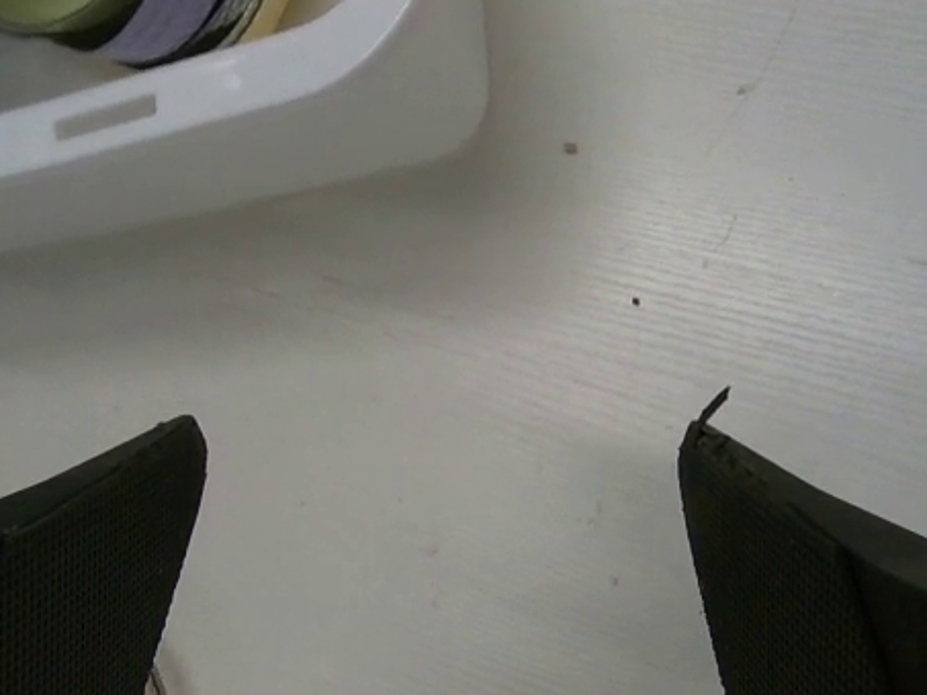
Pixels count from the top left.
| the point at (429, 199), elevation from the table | 0.0 centimetres |
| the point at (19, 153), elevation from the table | 14.5 centimetres |
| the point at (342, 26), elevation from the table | 14.6 centimetres |
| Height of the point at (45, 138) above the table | 14.5 centimetres |
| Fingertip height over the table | 18.5 centimetres |
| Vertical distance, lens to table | 32.6 centimetres |
